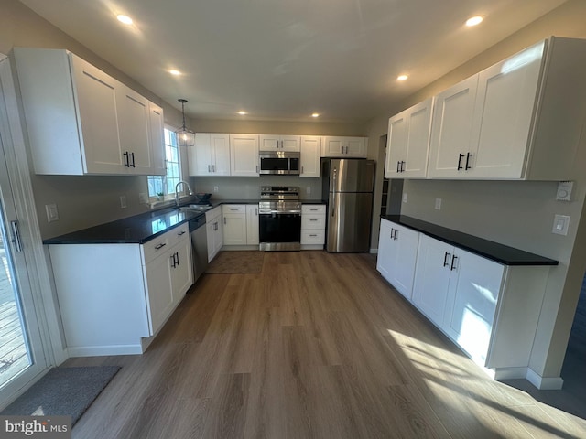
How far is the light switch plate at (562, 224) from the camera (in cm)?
148.6
